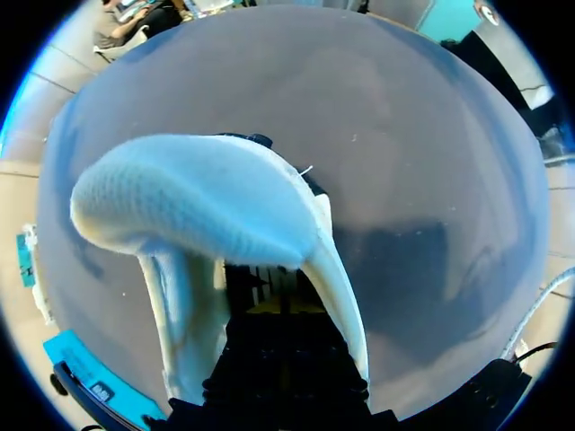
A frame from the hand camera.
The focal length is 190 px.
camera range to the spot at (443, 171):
13cm
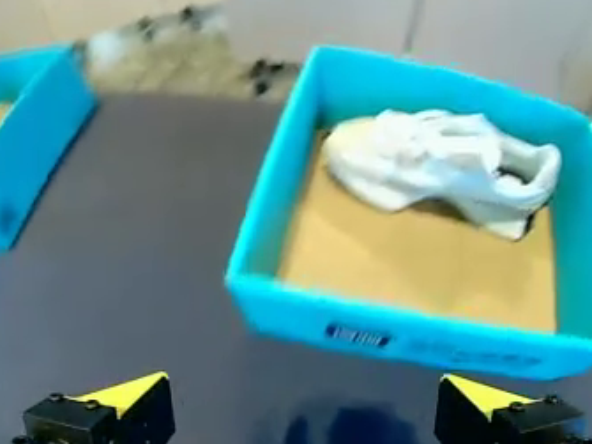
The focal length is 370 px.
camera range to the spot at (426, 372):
36cm
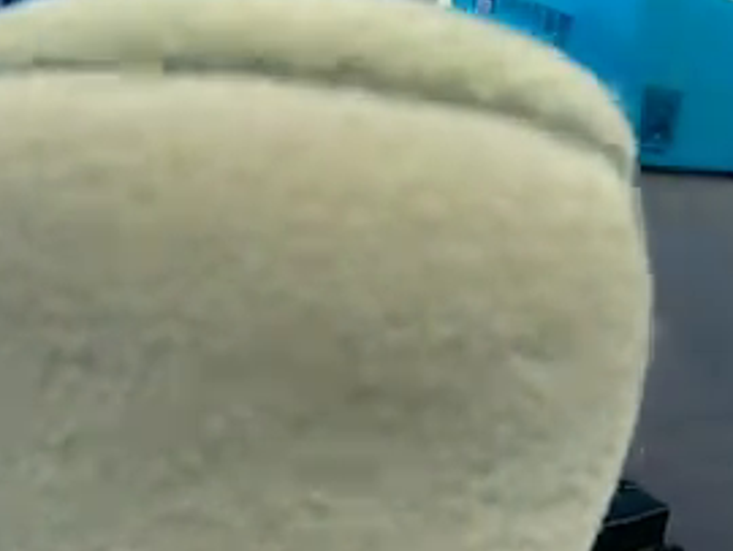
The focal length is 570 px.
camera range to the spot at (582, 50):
39cm
